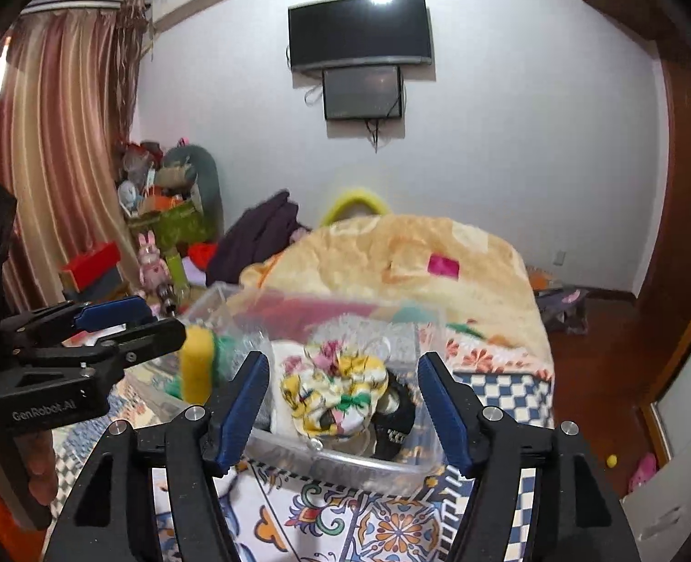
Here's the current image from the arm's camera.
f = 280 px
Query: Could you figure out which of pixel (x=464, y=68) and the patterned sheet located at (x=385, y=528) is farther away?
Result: Pixel (x=464, y=68).
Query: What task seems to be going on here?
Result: Someone seems to be using hand-held grippers to sort small items in or out of a container.
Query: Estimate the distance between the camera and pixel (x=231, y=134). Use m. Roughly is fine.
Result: It's 1.5 metres away.
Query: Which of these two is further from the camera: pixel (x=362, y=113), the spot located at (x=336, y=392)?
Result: Pixel (x=362, y=113) is more distant.
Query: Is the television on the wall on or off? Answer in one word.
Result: Off
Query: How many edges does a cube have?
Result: A cube has twelve edges.
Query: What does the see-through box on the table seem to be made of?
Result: It seems to be made of clear plastic.
